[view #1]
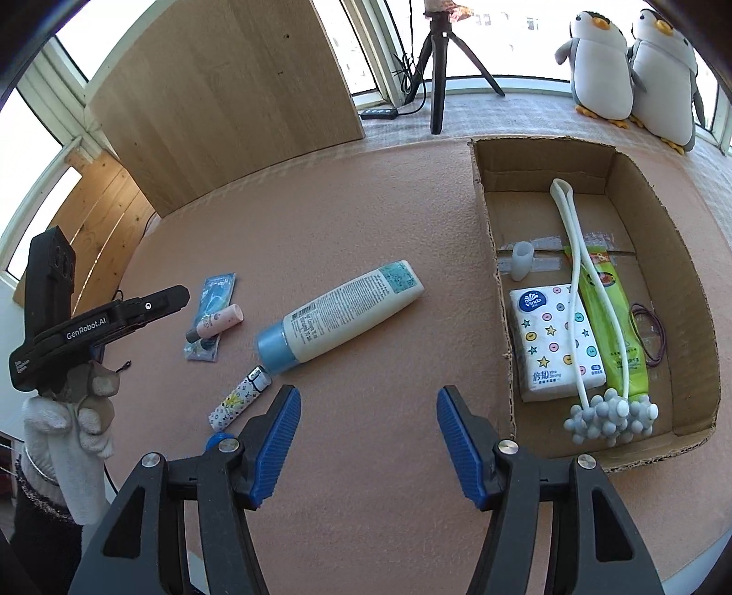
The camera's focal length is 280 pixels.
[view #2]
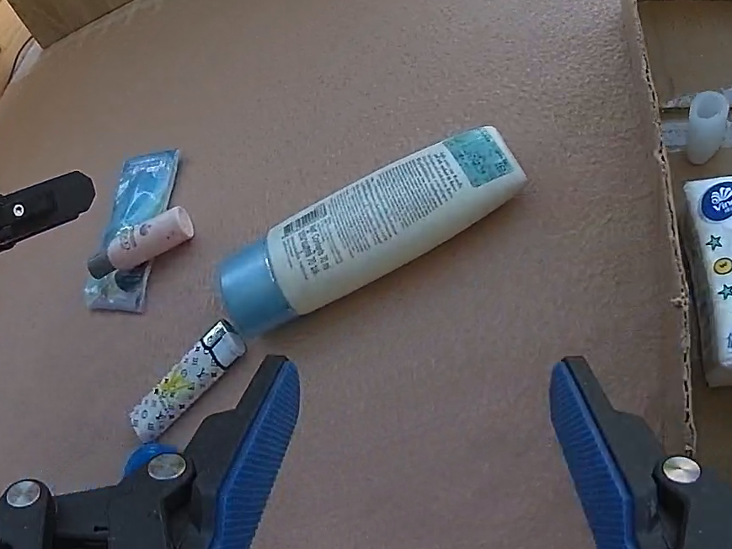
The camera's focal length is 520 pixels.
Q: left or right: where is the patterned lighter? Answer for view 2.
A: left
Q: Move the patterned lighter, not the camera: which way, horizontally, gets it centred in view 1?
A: right
